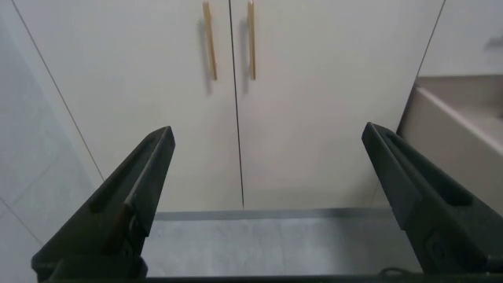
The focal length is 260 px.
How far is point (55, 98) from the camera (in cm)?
58.8
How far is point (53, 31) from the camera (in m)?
0.501
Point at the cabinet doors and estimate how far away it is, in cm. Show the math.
Location: (315, 93)
Opposite edges: (237, 104), (405, 104)
Apparent span = 405 - 237 = 168 px
True span: about 39.9 cm
Distance = focal length * true span / apparent span = 260 * 39.9 / 168 = 61.8 cm
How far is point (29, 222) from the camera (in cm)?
54.4
